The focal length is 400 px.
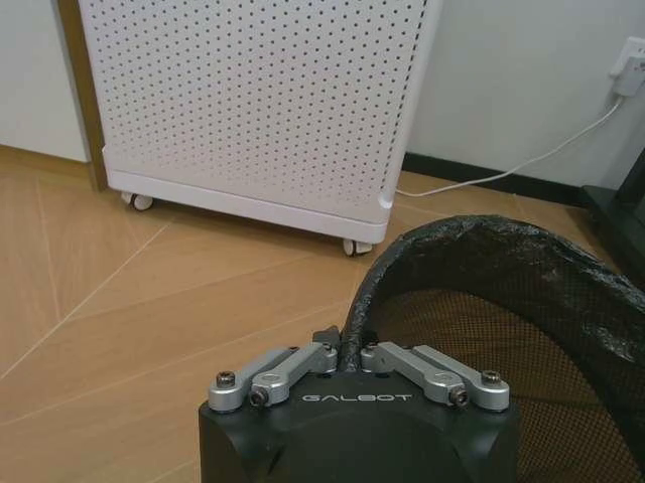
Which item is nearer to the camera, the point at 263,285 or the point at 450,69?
the point at 263,285

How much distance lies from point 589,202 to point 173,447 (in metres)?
1.066

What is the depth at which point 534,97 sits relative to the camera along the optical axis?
102.3cm

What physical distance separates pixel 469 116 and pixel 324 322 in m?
0.765

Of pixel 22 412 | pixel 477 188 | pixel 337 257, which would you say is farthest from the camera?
pixel 477 188

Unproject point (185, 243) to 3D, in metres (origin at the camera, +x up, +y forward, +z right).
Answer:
(0.006, 0.765, -0.263)

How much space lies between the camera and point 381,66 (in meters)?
0.575

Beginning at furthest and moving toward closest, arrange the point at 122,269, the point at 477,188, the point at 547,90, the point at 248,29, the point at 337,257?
the point at 477,188 > the point at 547,90 > the point at 337,257 > the point at 122,269 > the point at 248,29

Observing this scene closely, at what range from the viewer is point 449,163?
1151mm

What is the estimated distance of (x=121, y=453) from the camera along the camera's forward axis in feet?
1.434

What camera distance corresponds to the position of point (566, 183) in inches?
44.09

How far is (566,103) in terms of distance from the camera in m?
1.014

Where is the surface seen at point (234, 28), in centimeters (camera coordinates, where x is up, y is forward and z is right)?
(32.2, 58.3, -13.0)

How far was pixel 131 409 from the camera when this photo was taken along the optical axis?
481mm

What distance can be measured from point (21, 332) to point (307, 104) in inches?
20.81

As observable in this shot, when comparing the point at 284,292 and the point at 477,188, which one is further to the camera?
the point at 477,188

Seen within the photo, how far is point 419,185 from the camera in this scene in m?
1.127

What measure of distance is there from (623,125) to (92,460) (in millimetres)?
1302

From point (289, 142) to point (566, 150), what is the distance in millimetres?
836

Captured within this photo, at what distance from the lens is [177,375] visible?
528 millimetres

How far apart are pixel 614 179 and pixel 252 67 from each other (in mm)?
1036

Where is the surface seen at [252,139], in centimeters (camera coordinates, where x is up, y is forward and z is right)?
(18.2, 67.3, -11.9)

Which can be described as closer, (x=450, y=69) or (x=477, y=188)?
(x=450, y=69)
